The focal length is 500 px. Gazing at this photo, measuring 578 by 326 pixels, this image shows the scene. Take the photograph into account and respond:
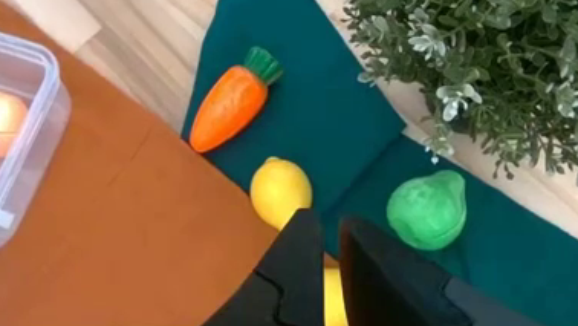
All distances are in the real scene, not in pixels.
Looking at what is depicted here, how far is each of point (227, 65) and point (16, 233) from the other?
21.5 cm

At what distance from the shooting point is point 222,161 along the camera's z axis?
385 mm

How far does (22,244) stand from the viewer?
38.3 centimetres

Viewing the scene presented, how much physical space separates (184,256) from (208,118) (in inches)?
4.10

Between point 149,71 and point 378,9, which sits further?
point 149,71

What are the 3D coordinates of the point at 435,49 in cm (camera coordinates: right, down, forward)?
(6.7, -5.2, 22.8)

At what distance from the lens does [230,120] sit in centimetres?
37.0

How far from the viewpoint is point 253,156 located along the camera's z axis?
384 millimetres

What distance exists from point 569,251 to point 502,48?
0.608 ft

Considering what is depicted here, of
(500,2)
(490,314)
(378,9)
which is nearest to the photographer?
(490,314)

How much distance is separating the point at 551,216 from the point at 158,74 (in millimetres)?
326

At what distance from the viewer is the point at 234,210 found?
37.2cm

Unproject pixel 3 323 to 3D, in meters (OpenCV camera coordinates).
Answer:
(-0.215, 0.121, 0.367)

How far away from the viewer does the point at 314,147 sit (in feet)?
1.251

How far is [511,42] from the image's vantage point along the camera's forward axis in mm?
240

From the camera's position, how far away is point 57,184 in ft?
1.293

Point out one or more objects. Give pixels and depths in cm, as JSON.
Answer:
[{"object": "plant", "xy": [552, 5], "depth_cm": 20.9}, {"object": "lemon", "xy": [280, 192], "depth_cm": 34.4}, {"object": "carrot", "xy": [230, 101], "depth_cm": 36.8}]

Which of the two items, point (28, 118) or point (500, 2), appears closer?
point (500, 2)
